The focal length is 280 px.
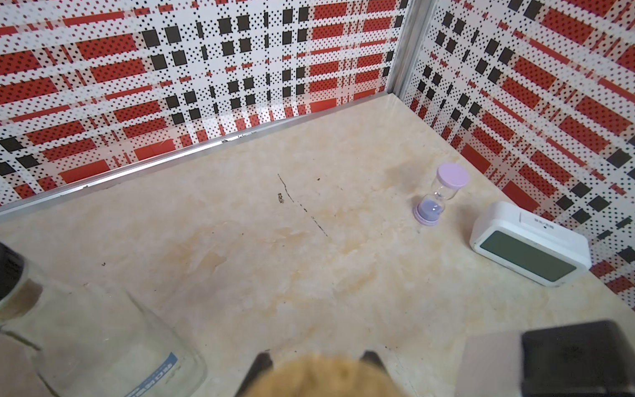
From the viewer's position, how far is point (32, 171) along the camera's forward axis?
0.446m

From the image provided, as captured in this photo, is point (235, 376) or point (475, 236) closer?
point (235, 376)

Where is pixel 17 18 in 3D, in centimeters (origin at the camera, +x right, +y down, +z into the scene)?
(-34.3, -19.2, 32.5)

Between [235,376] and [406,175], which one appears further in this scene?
[406,175]

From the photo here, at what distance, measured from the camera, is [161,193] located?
0.457m

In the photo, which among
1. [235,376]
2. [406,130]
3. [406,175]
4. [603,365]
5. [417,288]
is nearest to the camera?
[603,365]

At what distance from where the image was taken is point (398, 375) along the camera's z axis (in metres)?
0.337

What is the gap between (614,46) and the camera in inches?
15.41

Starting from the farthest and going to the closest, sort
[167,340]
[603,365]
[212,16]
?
[212,16]
[167,340]
[603,365]

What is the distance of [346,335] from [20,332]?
0.312 metres

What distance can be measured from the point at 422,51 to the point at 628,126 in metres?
0.382

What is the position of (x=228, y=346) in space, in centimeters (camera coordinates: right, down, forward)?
(-10.9, 17.0, 33.7)

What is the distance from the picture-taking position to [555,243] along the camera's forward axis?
38.3cm

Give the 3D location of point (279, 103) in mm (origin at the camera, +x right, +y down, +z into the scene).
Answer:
(-81, -190, 611)

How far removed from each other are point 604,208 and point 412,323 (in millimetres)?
371

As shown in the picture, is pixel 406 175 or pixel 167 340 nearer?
pixel 167 340

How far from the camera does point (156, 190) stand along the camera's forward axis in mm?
460

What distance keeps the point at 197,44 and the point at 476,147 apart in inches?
22.32

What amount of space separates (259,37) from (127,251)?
385 mm

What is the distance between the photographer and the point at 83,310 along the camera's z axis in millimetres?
152

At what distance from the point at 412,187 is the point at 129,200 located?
0.479 meters

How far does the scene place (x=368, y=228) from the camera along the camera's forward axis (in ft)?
1.506

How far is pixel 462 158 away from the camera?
581 mm
